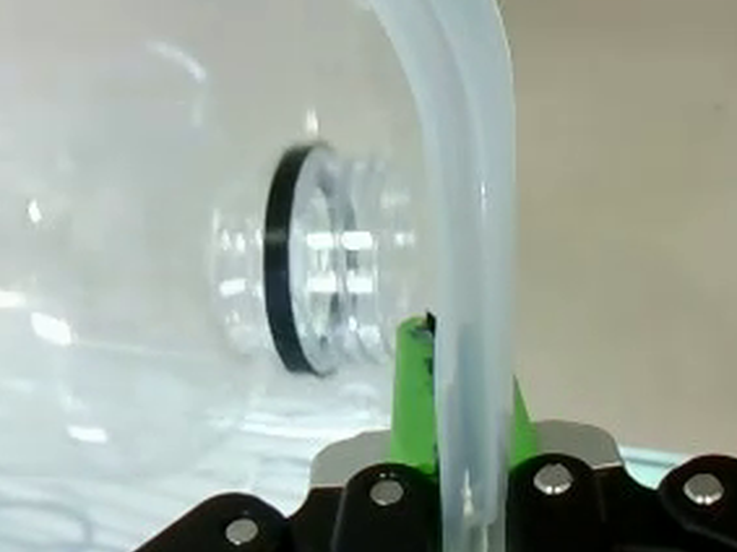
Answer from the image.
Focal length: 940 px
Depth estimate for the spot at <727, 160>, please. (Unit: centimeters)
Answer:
About 31.2 centimeters.
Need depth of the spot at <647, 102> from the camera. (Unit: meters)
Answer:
About 0.307 meters.
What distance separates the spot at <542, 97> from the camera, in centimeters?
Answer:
About 31.4 centimeters.
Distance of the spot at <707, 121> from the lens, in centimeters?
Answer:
About 30.6 centimeters.
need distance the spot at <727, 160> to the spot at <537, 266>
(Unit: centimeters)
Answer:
About 8.1 centimeters.
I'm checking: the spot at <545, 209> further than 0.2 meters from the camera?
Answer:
Yes.
